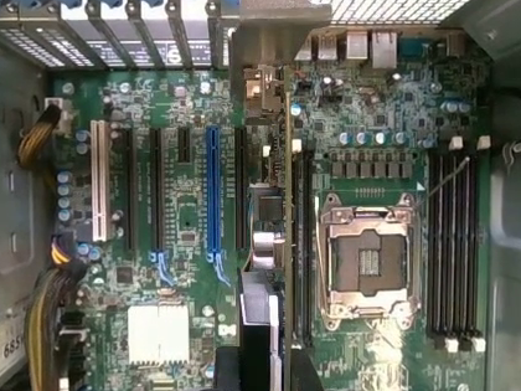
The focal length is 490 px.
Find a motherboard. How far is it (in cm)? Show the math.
Pixel: (170, 170)
Endpoints: (56, 230), (487, 225)
Apparent span = sqrt((487 - 56)^2 + (230 - 225)^2) = 431 px
Actual span ≈ 31.8 cm
Depth = focal length * actual span / apparent span = 490 * 31.8 / 431 = 36.2 cm
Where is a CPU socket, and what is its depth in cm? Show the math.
Pixel: (366, 243)
Endpoints: (368, 207), (368, 317)
Apparent span = 317 - 207 = 110 px
Actual span ≈ 8.1 cm
Depth = focal length * actual span / apparent span = 490 * 8.1 / 110 = 36.1 cm
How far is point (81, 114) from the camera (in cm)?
35.4
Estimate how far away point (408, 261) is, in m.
0.36
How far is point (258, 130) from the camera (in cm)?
35.5
